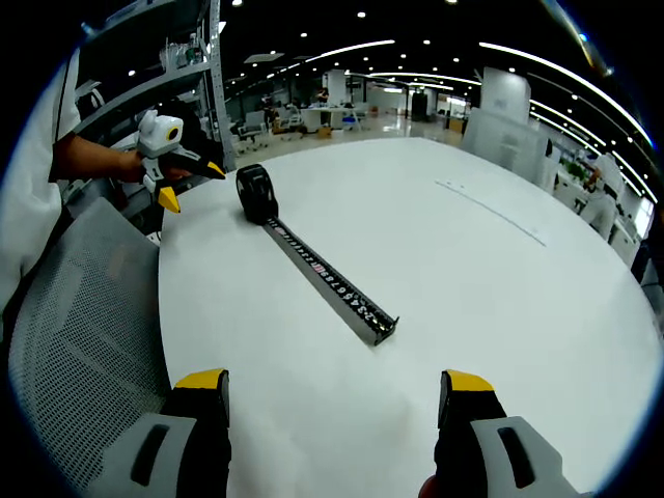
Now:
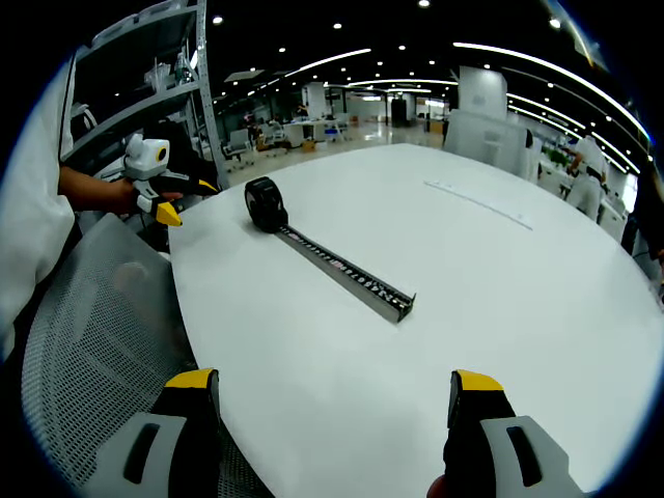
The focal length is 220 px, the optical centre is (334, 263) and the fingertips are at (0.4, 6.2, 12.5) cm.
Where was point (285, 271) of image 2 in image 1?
[264, 270]
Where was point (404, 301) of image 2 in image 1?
[385, 322]
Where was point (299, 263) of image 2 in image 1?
[281, 261]
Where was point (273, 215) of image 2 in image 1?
[262, 205]
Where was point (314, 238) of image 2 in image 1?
[301, 234]
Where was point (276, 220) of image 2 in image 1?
[265, 211]
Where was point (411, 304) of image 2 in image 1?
[392, 327]
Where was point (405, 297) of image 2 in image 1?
[387, 317]
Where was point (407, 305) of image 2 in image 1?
[387, 328]
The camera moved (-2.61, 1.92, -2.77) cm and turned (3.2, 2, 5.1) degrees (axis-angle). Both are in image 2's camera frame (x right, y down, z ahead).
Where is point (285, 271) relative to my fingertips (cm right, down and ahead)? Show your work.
In image 1: (264, 270)
Lens distortion: too large to triangulate
Estimated depth ≈ 25.9 cm
Right of the camera = (x - centre x) * depth / focal length = (285 - 334) * 25.9 / 220 = -5.8 cm
Down from the camera = (y - centre y) * depth / focal length = (271 - 263) * 25.9 / 220 = 0.9 cm
Offset = (right, down, depth) - fingertips = (-5.8, 0.9, 25.9) - (0.4, 6.2, 12.5) = (-6.2, -5.3, 13.4) cm
Is that point where the fingertips would close? no
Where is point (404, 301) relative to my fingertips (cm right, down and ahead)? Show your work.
In image 1: (385, 322)
Lens distortion: small
Corrected for the turn = (385, 322) rotated by (-3.2, -2, -5.1) degrees = (383, 330)
Disparity in y = 330 - 301 = 29 px
Pixels from centre = 330 - 263 = 67 px
Depth = (focal length * move down - pixels from centre * move ahead) / disparity = (220 * 1.92 - 67 * (-2.77)) / 29 = (422.4 - (-185.59)) / 29 = 607.99 / 29 = 21.0 cm
Right of the camera ≈ 7.0 cm
Down from the camera ≈ 3.7 cm
Offset = (right, down, depth) - fingertips = (7.0, 3.7, 21.0) - (0.4, 6.2, 12.5) = (6.6, -2.5, 8.5) cm
Is that point where the fingertips would close? no
